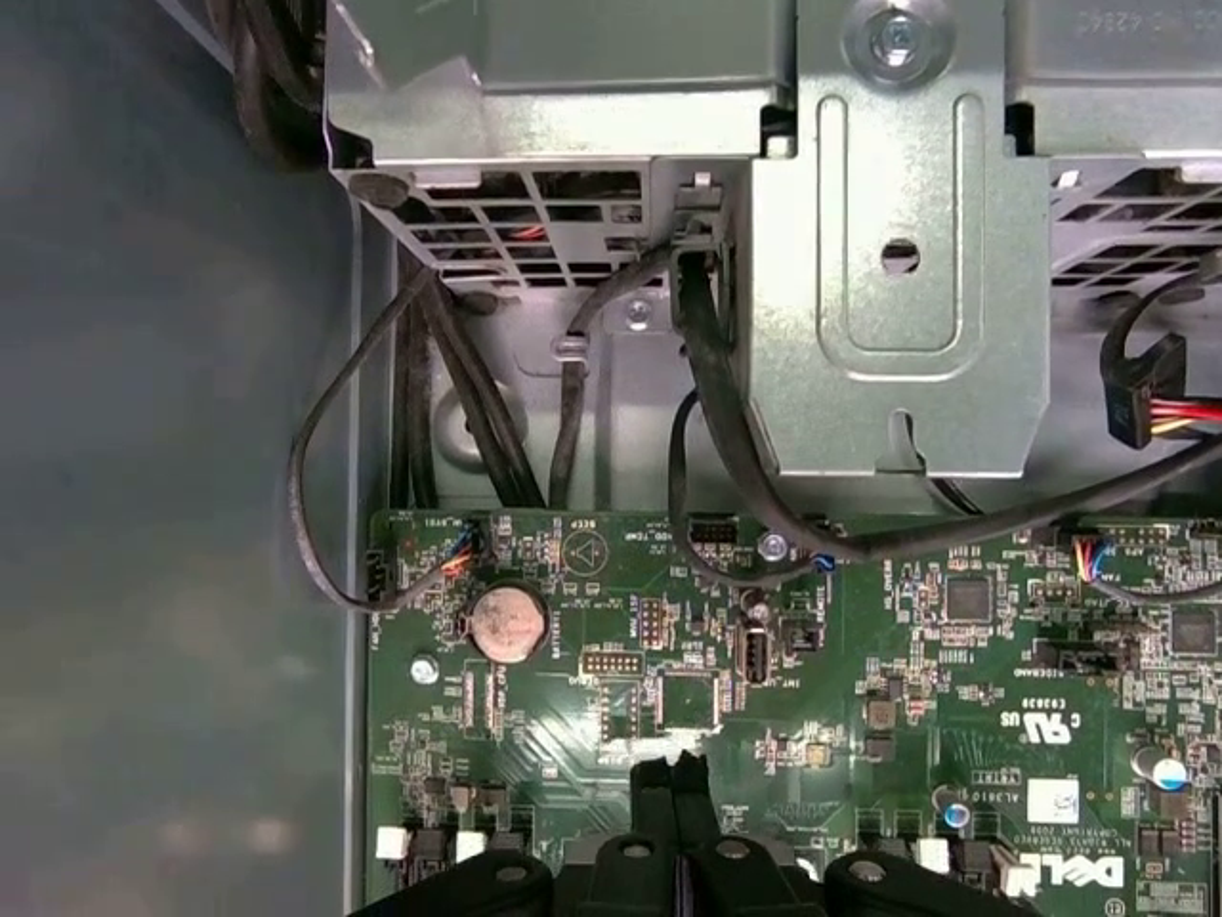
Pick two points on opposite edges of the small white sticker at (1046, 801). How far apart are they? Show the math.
Real size ≈ 1.3 cm
Edge pixels: (1028, 801), (1077, 801)
Size in the image = 1077 - 1028 = 49 px
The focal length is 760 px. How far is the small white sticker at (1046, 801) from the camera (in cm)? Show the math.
Depth = focal length × real size / size in the image = 760 × 1.3 / 49 = 20.2 cm
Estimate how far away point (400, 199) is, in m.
0.14
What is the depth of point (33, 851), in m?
0.10
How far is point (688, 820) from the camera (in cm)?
12.9
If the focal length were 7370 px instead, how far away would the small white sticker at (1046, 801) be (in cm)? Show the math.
Depth = focal length × real size / size in the image = 7370 × 1.3 / 49 = 195.5 cm
